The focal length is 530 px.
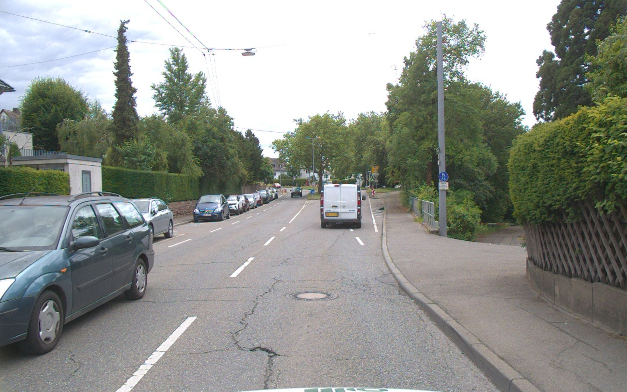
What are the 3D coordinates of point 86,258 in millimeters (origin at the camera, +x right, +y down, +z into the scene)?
(-2611, 708, 5923)

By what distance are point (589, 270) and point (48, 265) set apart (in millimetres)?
5835

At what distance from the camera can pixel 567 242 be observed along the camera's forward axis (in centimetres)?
663

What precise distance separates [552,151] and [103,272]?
18.0 ft

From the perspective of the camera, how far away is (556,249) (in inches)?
286

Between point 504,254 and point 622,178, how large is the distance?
9066 millimetres

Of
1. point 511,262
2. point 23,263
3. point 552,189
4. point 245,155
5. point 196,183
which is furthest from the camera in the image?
point 245,155

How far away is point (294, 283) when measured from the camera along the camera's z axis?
891 centimetres

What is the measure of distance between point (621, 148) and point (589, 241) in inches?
58.2

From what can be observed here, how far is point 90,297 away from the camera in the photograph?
236 inches

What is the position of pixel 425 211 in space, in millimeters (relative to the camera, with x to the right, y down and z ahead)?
(5062, 850, 25037)

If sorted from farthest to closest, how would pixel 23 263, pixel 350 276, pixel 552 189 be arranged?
pixel 350 276 > pixel 552 189 > pixel 23 263

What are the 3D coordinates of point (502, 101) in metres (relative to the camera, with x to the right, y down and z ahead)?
(20.49, -9.78, 58.92)

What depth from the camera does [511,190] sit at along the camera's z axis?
8.62 m

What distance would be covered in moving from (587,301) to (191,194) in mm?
36190

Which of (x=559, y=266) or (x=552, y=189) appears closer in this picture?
(x=552, y=189)

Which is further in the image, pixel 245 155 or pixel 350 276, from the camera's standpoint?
pixel 245 155

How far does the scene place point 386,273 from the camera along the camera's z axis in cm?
1024

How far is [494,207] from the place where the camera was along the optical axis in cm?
6226

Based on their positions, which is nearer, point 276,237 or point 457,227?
point 276,237

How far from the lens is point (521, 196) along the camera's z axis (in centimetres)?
781

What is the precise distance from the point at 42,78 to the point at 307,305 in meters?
46.2

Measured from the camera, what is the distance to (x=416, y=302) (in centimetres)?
733
